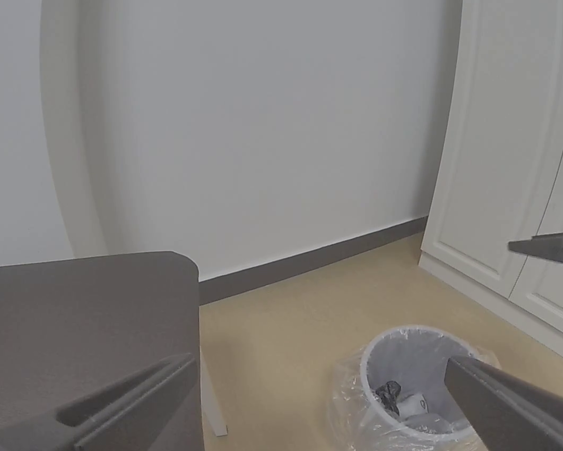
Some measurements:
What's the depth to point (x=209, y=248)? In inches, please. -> 32.1
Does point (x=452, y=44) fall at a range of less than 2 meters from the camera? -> Yes.
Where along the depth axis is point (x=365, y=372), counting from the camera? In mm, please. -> 381
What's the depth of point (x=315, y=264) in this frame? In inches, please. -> 41.5
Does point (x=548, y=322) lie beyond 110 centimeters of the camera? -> No.
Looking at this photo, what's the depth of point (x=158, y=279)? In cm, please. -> 27.6
